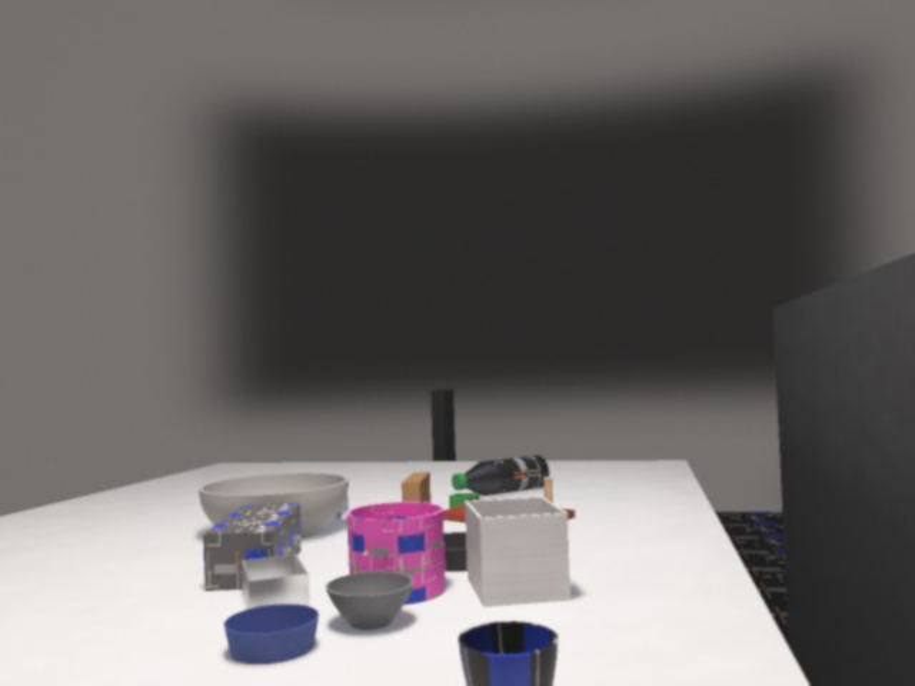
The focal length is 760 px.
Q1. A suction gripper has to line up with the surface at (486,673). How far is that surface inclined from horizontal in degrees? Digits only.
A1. 82

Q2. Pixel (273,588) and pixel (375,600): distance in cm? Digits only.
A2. 12.7

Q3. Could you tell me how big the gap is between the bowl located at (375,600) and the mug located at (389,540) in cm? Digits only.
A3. 0.8

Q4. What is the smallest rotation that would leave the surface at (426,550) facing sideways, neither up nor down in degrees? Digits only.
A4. 0

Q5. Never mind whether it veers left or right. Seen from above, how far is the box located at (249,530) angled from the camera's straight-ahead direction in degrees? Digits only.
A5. 2

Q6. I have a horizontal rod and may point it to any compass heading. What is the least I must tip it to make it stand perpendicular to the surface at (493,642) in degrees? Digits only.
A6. 8

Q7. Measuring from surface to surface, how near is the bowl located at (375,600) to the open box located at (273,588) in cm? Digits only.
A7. 3.8

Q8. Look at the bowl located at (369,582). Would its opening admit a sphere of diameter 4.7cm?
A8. Yes.

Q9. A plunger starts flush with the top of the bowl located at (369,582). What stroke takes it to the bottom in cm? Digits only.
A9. 3.4

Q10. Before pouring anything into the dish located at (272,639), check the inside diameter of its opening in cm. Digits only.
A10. 7.5

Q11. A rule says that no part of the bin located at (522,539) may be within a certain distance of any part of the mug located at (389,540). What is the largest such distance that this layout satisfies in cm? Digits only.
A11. 2.7

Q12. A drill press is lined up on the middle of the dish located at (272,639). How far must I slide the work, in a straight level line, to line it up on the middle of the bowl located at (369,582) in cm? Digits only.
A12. 9.4

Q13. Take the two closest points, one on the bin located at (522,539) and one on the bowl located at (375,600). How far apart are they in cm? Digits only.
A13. 6.8

